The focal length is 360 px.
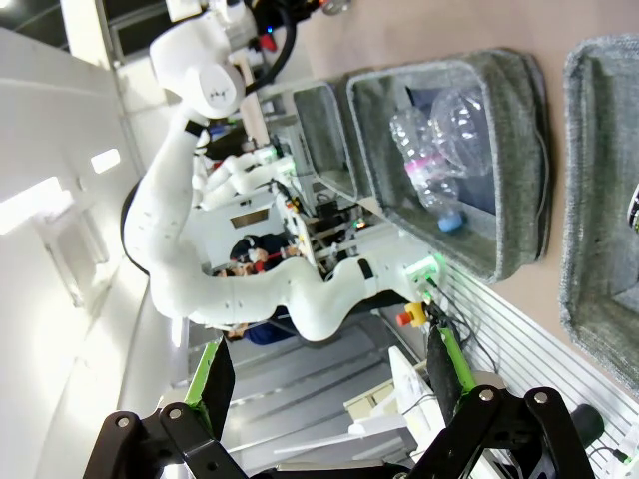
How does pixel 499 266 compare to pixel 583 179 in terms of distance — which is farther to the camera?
pixel 499 266

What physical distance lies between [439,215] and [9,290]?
2.321 metres

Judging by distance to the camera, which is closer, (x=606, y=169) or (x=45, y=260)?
(x=606, y=169)

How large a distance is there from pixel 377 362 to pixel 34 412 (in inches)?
135.93

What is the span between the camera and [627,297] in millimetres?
226

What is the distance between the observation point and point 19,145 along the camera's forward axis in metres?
2.101

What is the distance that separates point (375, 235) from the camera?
267.9 centimetres

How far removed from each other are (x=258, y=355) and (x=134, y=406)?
2.059m

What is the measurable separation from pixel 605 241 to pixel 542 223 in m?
0.084

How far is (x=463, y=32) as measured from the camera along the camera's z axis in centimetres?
33.4

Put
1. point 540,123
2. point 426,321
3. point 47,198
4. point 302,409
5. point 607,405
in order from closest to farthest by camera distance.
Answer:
point 540,123 < point 607,405 < point 426,321 < point 47,198 < point 302,409

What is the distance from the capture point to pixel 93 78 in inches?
169.23

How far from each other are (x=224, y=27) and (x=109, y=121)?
5395mm

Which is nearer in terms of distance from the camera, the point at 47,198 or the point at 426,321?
the point at 426,321

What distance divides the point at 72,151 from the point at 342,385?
3875 millimetres

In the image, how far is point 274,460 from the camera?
3.079 m

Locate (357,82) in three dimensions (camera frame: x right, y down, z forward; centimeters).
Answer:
(5.8, -23.3, 47.8)

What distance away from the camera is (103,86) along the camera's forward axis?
4.703 m

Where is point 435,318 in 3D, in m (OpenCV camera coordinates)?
(0.327, 0.196, 0.958)

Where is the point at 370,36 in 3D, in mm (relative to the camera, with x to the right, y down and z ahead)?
(89, -350, 531)

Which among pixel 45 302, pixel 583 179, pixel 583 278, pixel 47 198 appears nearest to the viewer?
pixel 583 179

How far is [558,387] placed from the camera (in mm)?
553

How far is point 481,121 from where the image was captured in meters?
0.363
